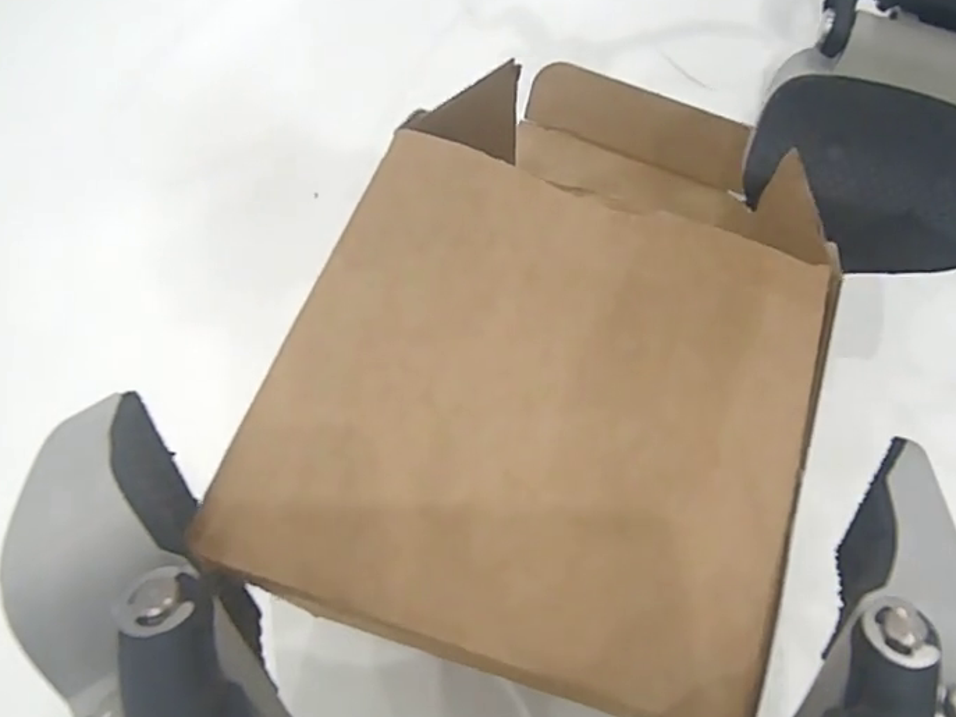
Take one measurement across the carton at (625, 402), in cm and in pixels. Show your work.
True span ≈ 8.0 cm
Opposite edges: (310, 294), (804, 464)
Span in pixels = sqrt((804 - 310)^2 + (464 - 294)^2) = 522 px
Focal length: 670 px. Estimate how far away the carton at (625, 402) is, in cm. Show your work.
Depth = focal length * true span / span in pixels = 670 * 8.0 / 522 = 10.3 cm
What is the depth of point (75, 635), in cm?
7.7
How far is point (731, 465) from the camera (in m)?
0.099
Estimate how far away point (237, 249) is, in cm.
20.0
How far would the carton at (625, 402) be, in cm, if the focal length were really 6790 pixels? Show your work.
Depth = focal length * true span / span in pixels = 6790 * 8.0 / 522 = 104.1 cm
